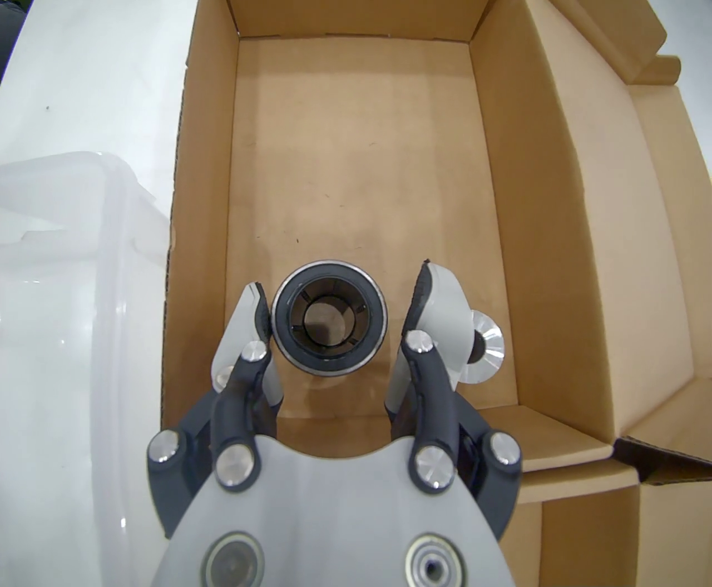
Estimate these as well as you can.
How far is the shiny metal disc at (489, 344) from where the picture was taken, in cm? It's 13.6 cm away.
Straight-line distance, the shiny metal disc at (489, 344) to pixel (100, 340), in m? About 0.166 m apart.
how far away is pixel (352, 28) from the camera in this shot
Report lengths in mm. Roughly 213 mm.
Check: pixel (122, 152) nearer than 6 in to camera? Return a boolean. False
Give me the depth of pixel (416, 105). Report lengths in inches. 8.4 in.
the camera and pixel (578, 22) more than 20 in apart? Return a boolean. False
